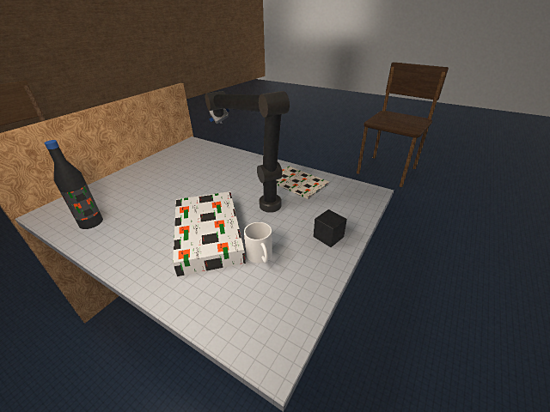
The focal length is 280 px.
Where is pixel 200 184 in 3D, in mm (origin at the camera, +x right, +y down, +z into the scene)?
(-312, -88, 1197)

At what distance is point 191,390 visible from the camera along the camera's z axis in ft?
3.78

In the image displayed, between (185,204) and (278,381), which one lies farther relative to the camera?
(185,204)

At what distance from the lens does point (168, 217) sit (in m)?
1.02

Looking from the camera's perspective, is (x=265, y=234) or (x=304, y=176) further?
(x=304, y=176)

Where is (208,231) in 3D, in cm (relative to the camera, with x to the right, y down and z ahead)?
(-20.3, 7.7, 86.7)

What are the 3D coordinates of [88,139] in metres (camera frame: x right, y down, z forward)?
(-0.757, -0.271, 1.159)

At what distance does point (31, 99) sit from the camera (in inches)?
78.95

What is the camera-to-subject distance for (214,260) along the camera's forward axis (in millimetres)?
798

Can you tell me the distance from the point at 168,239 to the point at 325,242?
1.649 ft

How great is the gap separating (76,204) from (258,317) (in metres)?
0.69

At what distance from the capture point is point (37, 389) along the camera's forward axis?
1.16 m

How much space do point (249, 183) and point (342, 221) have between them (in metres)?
0.48

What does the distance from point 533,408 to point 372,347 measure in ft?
1.95

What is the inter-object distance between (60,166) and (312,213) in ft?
2.66

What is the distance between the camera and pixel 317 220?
34.42 inches

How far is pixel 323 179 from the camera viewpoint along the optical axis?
47.19 inches

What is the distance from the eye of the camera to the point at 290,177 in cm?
122.0

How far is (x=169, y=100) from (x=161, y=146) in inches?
9.12

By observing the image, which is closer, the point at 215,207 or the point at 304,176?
the point at 215,207

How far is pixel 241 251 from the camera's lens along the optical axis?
31.66 inches

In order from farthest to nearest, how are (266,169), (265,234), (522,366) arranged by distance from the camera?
(522,366) → (266,169) → (265,234)

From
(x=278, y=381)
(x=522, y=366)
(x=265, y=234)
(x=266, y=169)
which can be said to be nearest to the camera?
(x=278, y=381)
